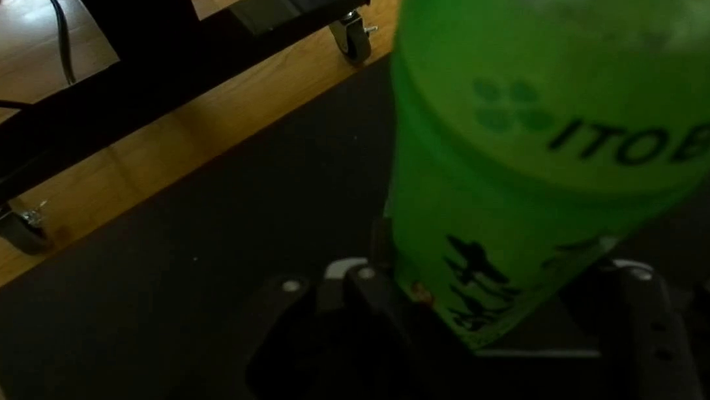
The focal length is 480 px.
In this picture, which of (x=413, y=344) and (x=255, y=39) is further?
(x=255, y=39)

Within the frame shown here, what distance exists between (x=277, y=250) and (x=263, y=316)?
0.123 meters

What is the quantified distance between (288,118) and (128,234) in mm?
96

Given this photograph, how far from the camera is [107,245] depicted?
228mm

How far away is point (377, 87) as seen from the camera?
267 millimetres

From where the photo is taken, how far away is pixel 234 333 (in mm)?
101

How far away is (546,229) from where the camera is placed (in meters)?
0.081

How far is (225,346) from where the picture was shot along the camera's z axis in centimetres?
9.8

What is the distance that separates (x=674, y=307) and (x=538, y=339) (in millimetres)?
106

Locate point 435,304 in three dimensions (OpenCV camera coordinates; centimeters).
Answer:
(2.3, 2.9, 13.3)

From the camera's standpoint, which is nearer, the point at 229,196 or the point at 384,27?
the point at 229,196

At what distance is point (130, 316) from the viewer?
0.707 feet

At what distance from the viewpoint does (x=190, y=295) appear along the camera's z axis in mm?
219

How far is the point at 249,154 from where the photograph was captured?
0.248 m

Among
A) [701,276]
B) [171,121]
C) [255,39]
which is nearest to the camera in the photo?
[701,276]

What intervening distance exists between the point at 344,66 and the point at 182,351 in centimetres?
67.7

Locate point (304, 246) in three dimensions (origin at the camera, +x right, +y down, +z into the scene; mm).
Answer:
(-24, 22, 229)

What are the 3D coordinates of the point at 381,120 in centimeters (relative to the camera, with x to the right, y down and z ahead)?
(1.5, -4.3, 25.9)

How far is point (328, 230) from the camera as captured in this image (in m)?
0.233

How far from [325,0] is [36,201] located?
0.510 meters

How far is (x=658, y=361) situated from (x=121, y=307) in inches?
8.14

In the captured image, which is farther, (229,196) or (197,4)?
(197,4)

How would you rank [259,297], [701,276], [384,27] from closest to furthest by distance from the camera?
[259,297] < [701,276] < [384,27]
